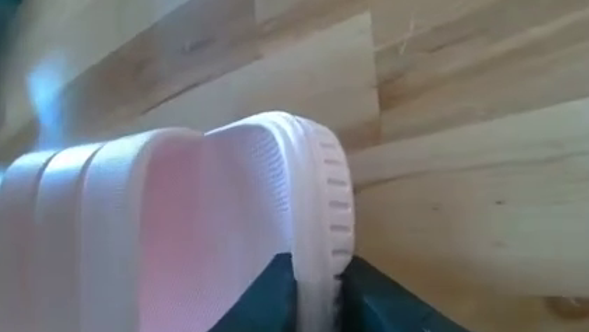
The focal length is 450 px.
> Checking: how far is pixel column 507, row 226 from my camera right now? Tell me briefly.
11.2 centimetres from the camera.
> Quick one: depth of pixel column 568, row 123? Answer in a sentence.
It's roughly 10.7 centimetres from the lens.
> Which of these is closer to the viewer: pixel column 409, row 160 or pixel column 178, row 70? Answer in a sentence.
That's pixel column 409, row 160.
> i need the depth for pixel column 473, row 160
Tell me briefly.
Roughly 12.0 centimetres.
